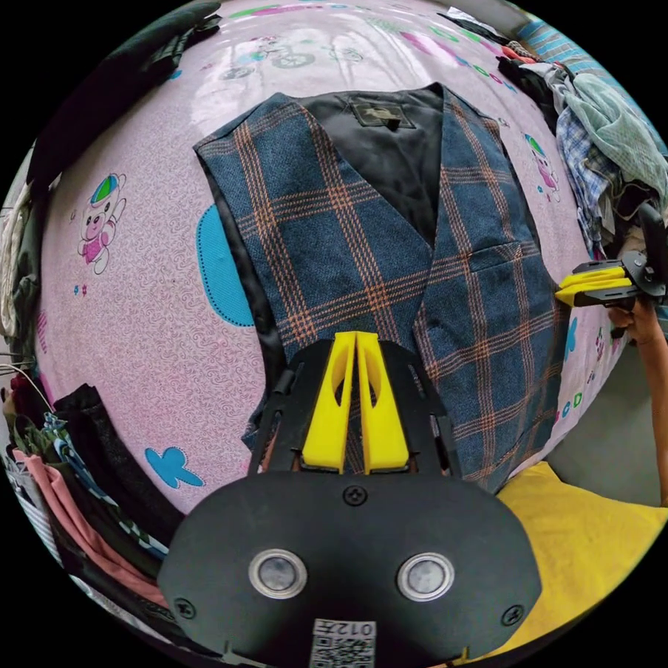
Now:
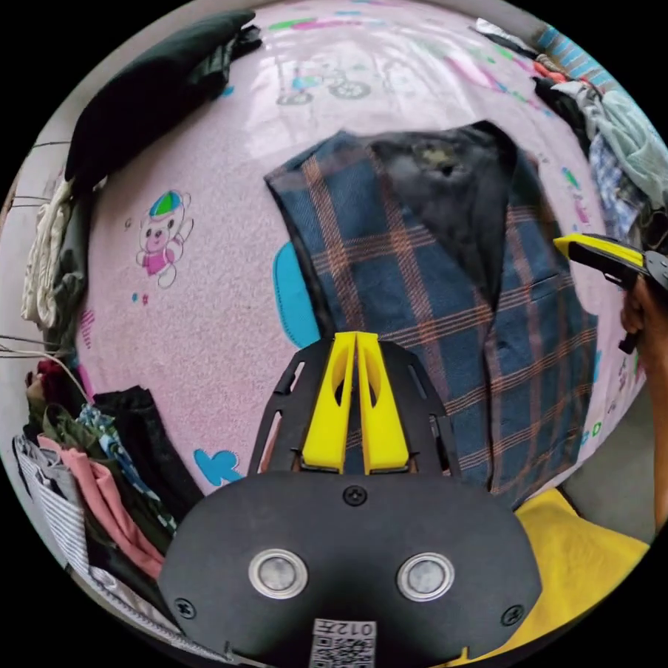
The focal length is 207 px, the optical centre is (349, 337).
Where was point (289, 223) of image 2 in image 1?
[214, 188]
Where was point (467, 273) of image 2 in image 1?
[416, 230]
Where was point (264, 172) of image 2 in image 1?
[194, 142]
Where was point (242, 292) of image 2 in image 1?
[167, 265]
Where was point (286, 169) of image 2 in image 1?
[216, 136]
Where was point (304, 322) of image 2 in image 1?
[230, 291]
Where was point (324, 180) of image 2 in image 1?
[252, 142]
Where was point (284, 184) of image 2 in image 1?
[212, 150]
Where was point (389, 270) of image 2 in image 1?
[323, 227]
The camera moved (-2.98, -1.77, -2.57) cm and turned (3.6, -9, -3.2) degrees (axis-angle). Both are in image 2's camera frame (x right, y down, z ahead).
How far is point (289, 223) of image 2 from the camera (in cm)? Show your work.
Match in image 1: (214, 188)
Lens distortion: too large to triangulate
Depth by eye: about 18.7 cm
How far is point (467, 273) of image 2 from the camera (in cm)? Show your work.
Match in image 1: (416, 230)
Lens distortion: too large to triangulate
Depth by eye: about 19.2 cm
